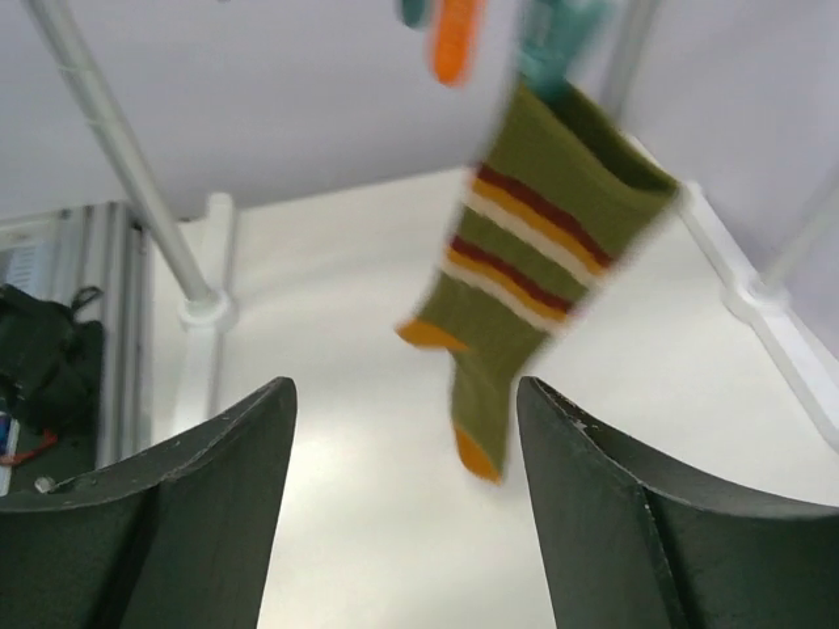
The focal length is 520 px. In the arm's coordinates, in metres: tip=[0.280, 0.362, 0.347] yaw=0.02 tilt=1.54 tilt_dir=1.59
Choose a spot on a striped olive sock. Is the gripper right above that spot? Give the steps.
Striped olive sock: pixel (560, 195)
Where the gripper would land: (399, 600)
Gap right in the picture ≈ 0.056 m
Gap up in the picture ≈ 0.075 m
Picture right, in the arm's axes = (cos(yaw), sin(yaw)) = (cos(0.02), sin(0.02)) = (1.000, 0.020)
Picture up, in the arm's axes = (-sin(yaw), cos(yaw)) = (-0.020, 1.000)
Move = gap right × picture right + gap up × picture up = 0.056 × (1.000, 0.020) + 0.075 × (-0.020, 1.000) = (0.054, 0.076) m
New position = tip + move = (0.280, 0.362) + (0.054, 0.076) = (0.334, 0.438) m
Distance to move = √(0.054² + 0.076²) = 0.093 m
Lined up (within 0.02 m)? 0.093 ≥ 0.02, so no
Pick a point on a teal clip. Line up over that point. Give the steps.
Teal clip: pixel (560, 26)
Where the gripper would land: (399, 600)
Gap right in the picture ≈ 0.043 m
Gap up in the picture ≈ 0.080 m
Picture right, in the arm's axes = (cos(yaw), sin(yaw)) = (cos(0.02), sin(0.02)) = (1.000, 0.020)
Picture up, in the arm's axes = (-sin(yaw), cos(yaw)) = (-0.020, 1.000)
Move = gap right × picture right + gap up × picture up = 0.043 × (1.000, 0.020) + 0.080 × (-0.020, 1.000) = (0.041, 0.081) m
New position = tip + move = (0.280, 0.362) + (0.041, 0.081) = (0.321, 0.443) m
Distance to move = √(0.041² + 0.081²) = 0.091 m
Lined up before moving (within 0.02 m)? 0.091 ≥ 0.02, so no
